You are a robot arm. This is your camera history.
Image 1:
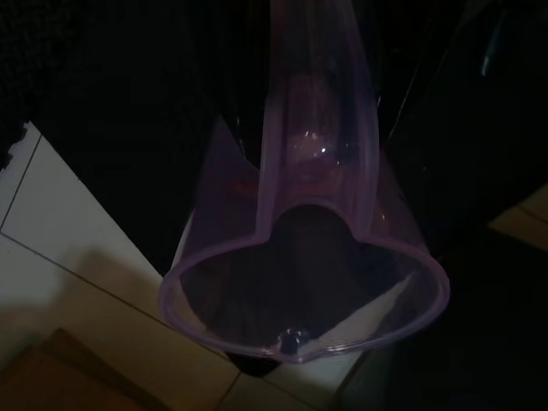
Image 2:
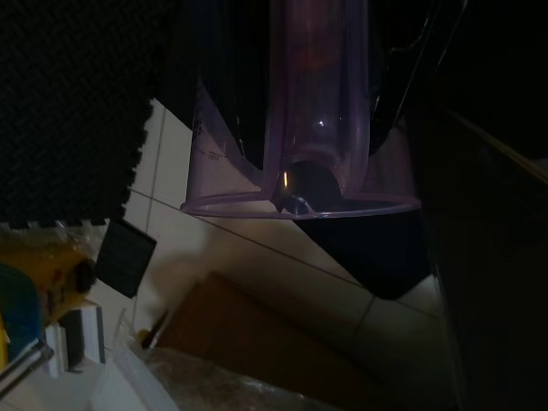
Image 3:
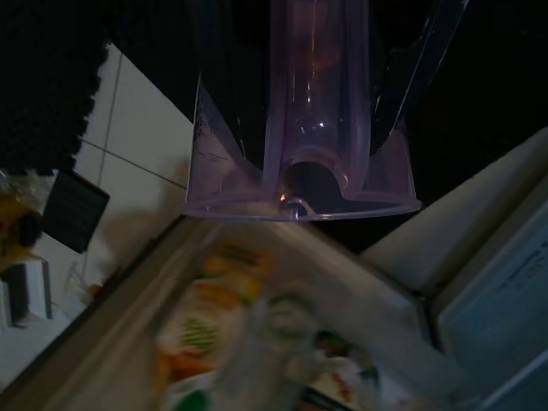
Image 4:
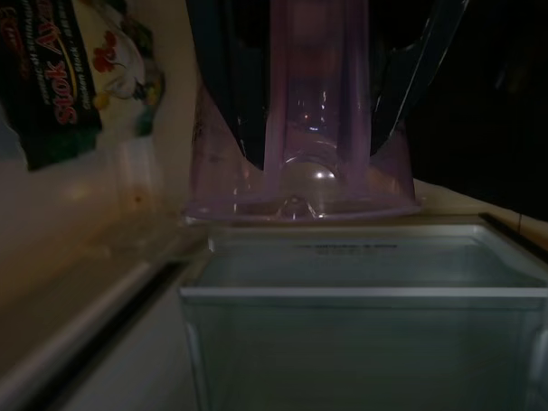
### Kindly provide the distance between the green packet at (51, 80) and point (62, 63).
1.6cm

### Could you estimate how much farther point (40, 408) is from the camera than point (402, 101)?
16.6cm

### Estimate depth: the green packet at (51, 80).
25.2cm

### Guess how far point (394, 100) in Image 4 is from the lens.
7.7cm

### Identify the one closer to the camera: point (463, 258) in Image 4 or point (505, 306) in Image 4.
point (505, 306) in Image 4

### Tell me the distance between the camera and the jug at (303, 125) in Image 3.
8.6cm

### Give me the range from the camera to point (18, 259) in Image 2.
83.3cm

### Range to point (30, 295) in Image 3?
101.0cm

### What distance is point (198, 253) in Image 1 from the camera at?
9.2cm

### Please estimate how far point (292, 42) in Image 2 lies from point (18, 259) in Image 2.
98.3cm

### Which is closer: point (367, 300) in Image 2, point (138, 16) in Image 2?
point (138, 16) in Image 2

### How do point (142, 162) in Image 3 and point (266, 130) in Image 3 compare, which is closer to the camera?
point (266, 130) in Image 3

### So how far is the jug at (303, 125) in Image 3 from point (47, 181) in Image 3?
95.1cm

